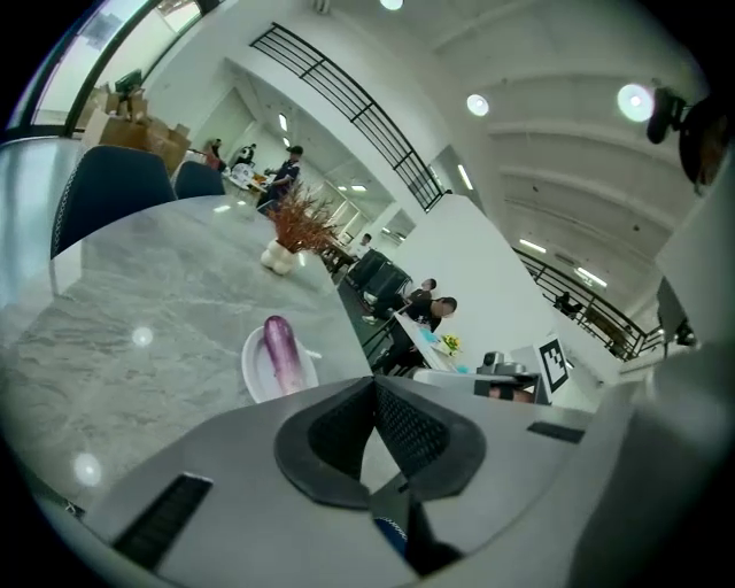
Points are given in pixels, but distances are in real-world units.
Straight-line distance, the point at <464, 269> to the point at <409, 287>: 4 ft.
The point at <306, 358> lies at a distance from the point at <486, 152> of about 23 ft.
The point at <425, 345> is at a depth of 4 ft.
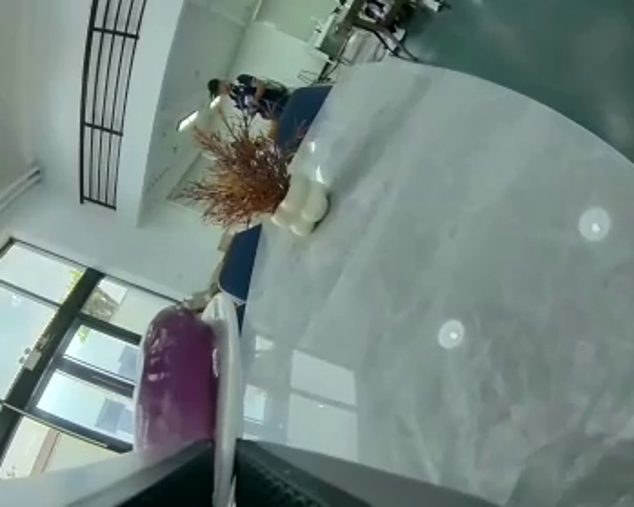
Straight-line distance, the point at <26, 244> to the point at <93, 75>: 10 ft.
The point at <146, 269> lies at a distance from the point at <324, 328> of about 15 ft.
The point at <44, 149> is at a depth of 11 ft.
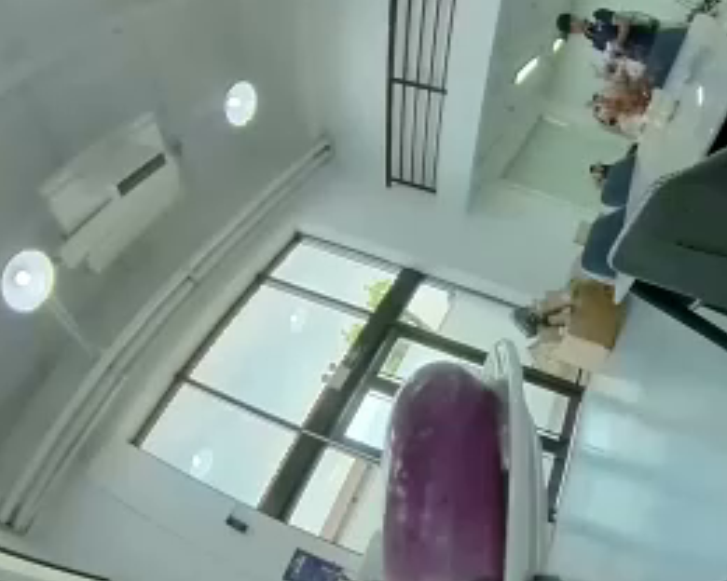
Straight-line distance, the point at <437, 314> to the point at <678, 462>: 13 ft.
The point at <269, 141> lies at a distance from the point at <599, 484> of about 20 ft.
The point at <599, 484> is at a depth of 9 ft.
